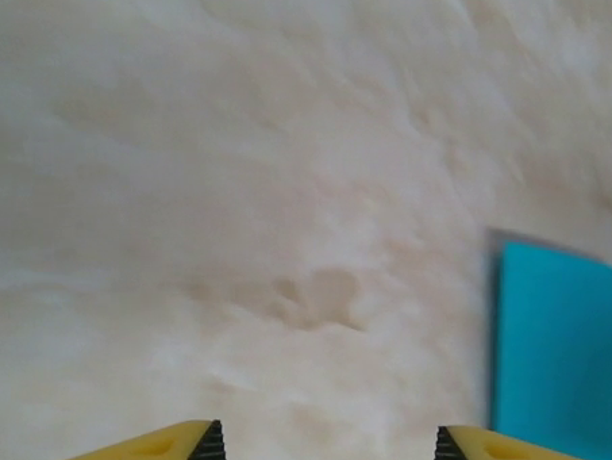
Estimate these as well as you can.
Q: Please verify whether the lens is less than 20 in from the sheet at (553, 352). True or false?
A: True.
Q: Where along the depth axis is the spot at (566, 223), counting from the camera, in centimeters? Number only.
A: 30.7
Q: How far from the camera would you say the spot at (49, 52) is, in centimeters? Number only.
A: 19.1
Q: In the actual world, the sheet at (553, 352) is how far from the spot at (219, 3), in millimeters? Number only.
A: 239
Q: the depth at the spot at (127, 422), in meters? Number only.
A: 0.180
